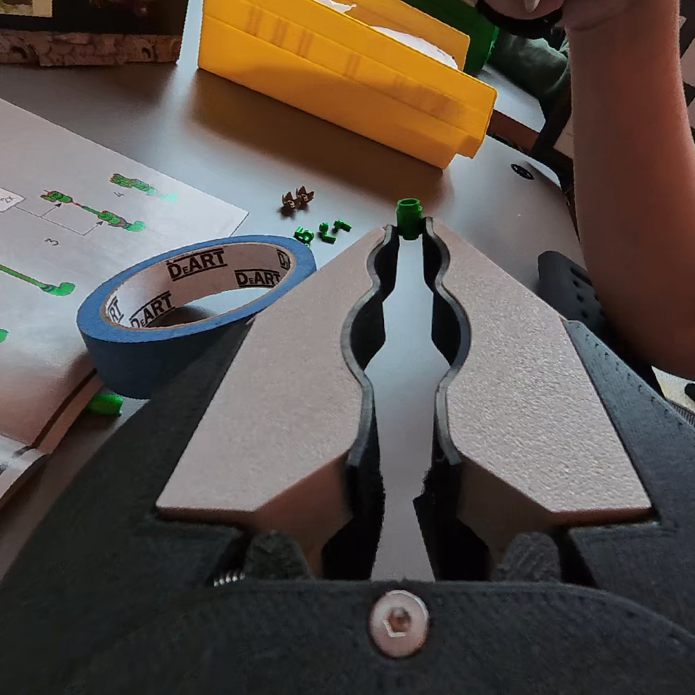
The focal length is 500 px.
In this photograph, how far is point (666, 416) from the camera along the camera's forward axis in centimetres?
7.3

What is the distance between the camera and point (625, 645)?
0.050 meters

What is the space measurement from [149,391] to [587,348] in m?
0.161

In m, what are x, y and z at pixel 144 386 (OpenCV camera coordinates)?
(-0.071, 0.012, 0.198)

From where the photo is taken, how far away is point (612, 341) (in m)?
0.370

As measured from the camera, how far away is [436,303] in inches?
4.10

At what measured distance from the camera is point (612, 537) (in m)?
0.062

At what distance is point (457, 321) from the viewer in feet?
0.313

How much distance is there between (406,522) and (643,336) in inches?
9.72

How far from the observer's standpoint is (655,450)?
0.069 metres

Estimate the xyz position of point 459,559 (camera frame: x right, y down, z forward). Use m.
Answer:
(0.051, 0.090, 0.232)

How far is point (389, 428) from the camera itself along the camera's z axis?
10.60 inches

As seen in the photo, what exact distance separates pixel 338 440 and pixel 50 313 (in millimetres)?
211

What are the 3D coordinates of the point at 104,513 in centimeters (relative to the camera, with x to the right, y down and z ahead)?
(-3.0, 2.0, 7.3)

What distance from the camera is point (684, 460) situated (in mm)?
67
